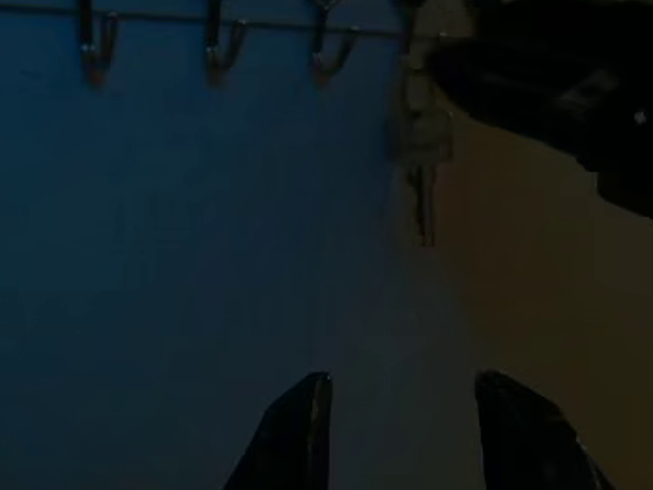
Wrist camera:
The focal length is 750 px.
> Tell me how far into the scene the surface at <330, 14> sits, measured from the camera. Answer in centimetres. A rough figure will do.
The surface at <330, 14> sits about 28 cm away.
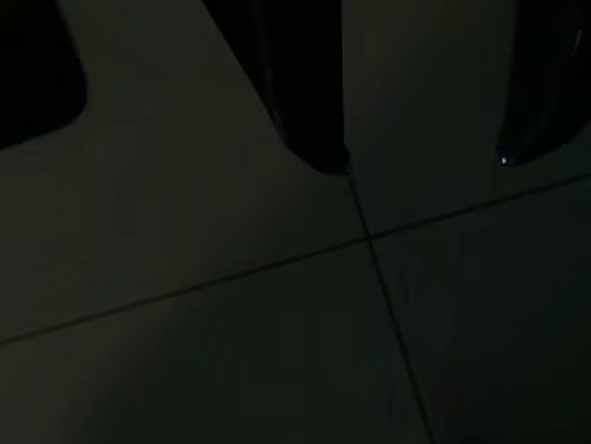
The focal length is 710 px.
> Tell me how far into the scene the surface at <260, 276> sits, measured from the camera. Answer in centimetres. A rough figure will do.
The surface at <260, 276> sits about 78 cm away.
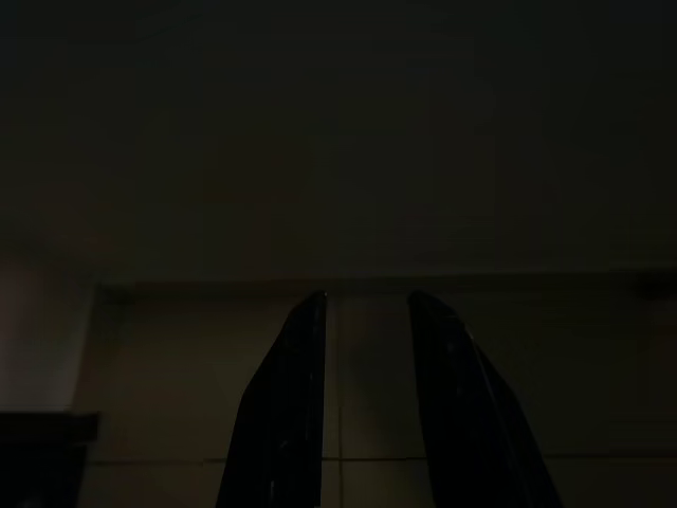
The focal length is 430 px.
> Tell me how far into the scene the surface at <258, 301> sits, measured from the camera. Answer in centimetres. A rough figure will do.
The surface at <258, 301> sits about 86 cm away.
